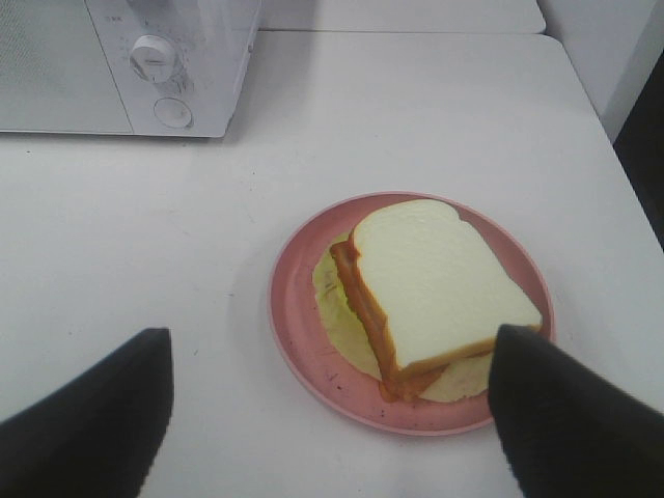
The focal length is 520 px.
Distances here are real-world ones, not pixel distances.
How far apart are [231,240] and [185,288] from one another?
61 mm

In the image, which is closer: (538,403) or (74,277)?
(538,403)

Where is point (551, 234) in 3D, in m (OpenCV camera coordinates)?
(0.195, 0.006, 0.463)

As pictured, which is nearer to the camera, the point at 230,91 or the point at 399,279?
the point at 399,279

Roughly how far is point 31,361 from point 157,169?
0.213 m

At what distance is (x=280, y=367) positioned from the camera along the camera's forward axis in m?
0.379

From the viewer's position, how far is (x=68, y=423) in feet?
0.253

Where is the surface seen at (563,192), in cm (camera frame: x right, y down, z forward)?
(22.2, -3.4, 49.9)

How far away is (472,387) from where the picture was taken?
1.136 feet

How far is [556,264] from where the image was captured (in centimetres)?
44.1

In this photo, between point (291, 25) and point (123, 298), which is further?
point (291, 25)

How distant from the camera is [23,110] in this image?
0.515 meters

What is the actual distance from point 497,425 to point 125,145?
517 mm

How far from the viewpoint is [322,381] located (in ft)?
1.202

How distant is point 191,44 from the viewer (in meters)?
0.450

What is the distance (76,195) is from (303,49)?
336 millimetres

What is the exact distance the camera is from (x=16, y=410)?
36.2 centimetres

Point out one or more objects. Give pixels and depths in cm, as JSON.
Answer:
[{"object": "sandwich", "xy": [431, 296], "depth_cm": 35.9}]
